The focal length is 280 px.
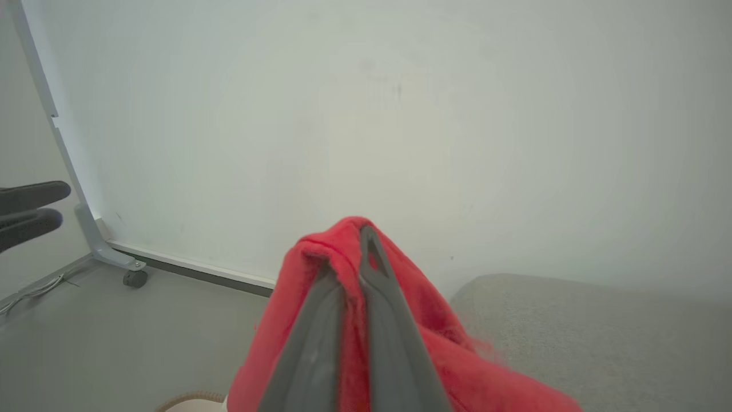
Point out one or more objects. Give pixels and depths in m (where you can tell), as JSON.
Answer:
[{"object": "red cloth", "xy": [451, 372]}, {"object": "stand leg", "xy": [108, 252], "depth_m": 0.855}]

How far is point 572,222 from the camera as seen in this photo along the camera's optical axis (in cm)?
51.3

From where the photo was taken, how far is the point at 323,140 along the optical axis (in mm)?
582

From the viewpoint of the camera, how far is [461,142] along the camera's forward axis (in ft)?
1.671

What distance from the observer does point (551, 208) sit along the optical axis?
51.3 centimetres

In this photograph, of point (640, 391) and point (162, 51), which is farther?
point (162, 51)

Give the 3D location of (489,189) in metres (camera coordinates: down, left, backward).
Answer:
(-0.078, -0.240, -0.531)

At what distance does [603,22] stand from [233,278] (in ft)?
3.249

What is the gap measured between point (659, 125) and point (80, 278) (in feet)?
4.978

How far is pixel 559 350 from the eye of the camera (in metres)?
0.307

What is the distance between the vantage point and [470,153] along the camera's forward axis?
513mm

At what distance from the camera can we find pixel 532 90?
0.445 m

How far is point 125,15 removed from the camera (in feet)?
1.883

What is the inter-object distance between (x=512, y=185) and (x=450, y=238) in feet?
0.521

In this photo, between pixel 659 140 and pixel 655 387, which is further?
pixel 659 140

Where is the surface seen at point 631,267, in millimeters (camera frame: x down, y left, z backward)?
(72, -517, -515)

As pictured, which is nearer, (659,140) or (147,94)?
(659,140)

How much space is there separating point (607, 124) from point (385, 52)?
0.388 metres
